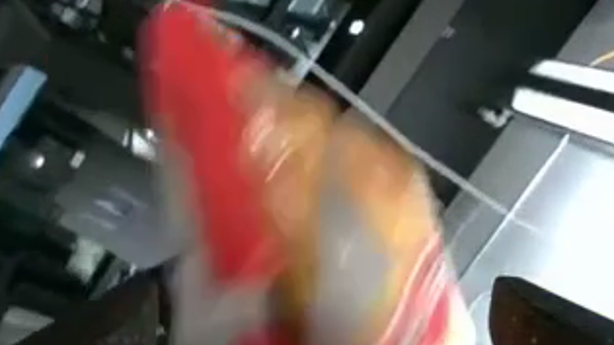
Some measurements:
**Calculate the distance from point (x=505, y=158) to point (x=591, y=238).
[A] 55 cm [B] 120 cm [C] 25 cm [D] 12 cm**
A

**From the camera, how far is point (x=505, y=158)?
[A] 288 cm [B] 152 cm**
A

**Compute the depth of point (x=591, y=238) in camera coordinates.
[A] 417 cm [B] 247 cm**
B

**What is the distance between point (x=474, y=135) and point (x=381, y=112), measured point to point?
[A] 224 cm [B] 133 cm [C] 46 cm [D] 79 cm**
C

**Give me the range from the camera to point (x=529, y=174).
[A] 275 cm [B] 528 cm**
A

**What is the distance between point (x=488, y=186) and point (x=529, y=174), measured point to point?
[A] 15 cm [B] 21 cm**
B

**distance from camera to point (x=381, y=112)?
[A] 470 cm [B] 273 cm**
B

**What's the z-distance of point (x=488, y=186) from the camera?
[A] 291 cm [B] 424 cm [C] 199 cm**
A

